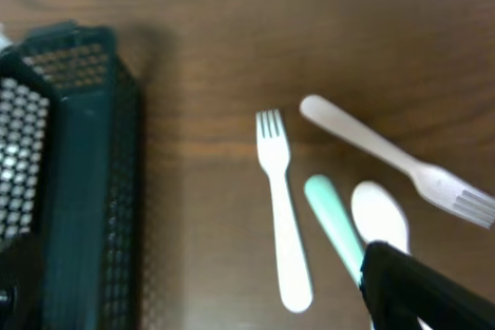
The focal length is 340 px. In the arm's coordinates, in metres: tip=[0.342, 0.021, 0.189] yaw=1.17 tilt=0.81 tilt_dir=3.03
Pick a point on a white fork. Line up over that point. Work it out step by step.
White fork: pixel (445, 191)
Going straight down, the gripper lands at: (269, 260)
Offset right in the image ~ 0.134 m
Offset up in the image ~ 0.050 m
Image right, in the arm's axes = (cos(yaw), sin(yaw)) = (cos(1.17), sin(1.17)) = (0.390, 0.921)
Image up, in the arm's axes = (-sin(yaw), cos(yaw)) = (-0.921, 0.390)
Move = offset right * image right + offset up * image up = 0.134 * (0.390, 0.921) + 0.050 * (-0.921, 0.390) = (0.006, 0.143) m
Goal = tip + move = (0.342, 0.021) + (0.006, 0.143) = (0.348, 0.164) m
Length of the move = sqrt(0.006**2 + 0.143**2) = 0.143 m
Lined up before the move (within 0.02 m)? 0.143 >= 0.02, so no
